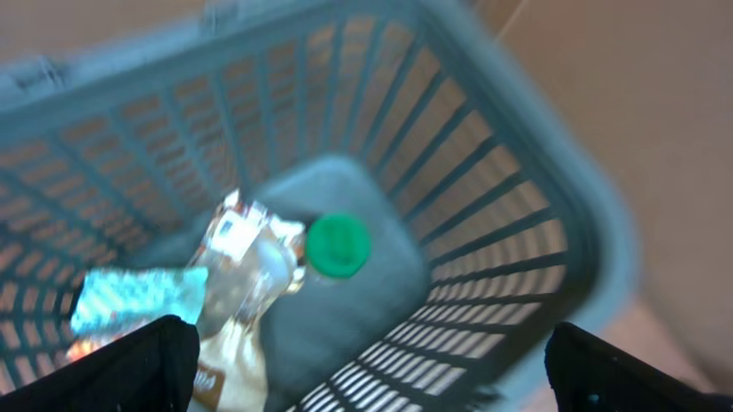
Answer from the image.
width of the green cap at x=339, y=246? -> 6.9 centimeters.
Work out how far the green cap at x=339, y=246 is from the pale teal packet at x=132, y=299. -> 21.2 centimeters.
What's the z-distance of the green cap at x=339, y=246 from the camera? -> 38.8 centimeters.
